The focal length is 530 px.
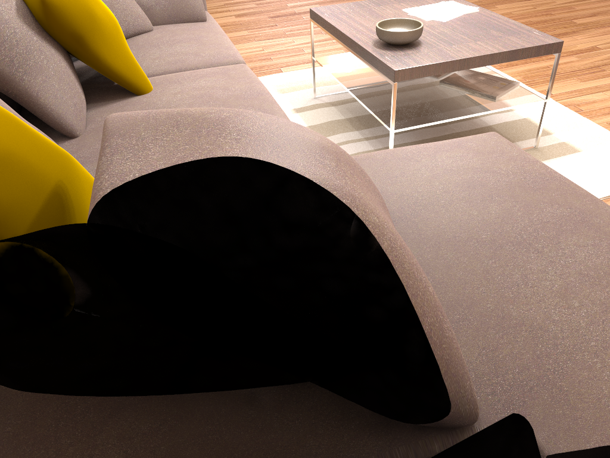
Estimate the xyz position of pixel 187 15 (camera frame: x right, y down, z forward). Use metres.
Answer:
(-0.64, -1.17, 2.90)

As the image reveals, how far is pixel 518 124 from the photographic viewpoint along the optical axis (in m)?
2.97

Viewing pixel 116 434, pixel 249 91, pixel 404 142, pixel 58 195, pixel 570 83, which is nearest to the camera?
pixel 116 434

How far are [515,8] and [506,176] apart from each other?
4.06m

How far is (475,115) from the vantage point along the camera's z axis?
2.52m

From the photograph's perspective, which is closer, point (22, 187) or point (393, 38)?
point (22, 187)

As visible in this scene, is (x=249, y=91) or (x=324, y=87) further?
(x=324, y=87)

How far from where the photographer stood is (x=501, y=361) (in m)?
0.99

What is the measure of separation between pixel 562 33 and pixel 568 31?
64 millimetres

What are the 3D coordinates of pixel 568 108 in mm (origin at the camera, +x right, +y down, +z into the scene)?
(1551, -711, 3114)

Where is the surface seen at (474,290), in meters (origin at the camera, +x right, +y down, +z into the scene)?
(0.36, 0.13, 1.12)

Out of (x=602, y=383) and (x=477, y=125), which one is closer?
(x=602, y=383)

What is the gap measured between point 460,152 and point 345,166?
2.33 ft

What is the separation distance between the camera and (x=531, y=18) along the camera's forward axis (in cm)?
458

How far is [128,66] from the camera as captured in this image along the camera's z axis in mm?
2067

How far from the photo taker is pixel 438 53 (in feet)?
7.77

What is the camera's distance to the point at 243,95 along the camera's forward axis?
207cm

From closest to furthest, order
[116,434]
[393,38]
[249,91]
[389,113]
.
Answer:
[116,434], [249,91], [393,38], [389,113]

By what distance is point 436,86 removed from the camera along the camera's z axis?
9.20 feet

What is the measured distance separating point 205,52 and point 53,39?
0.77 meters

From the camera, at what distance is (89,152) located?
5.79 ft

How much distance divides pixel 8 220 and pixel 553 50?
2365 millimetres

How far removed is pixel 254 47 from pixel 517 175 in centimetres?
325
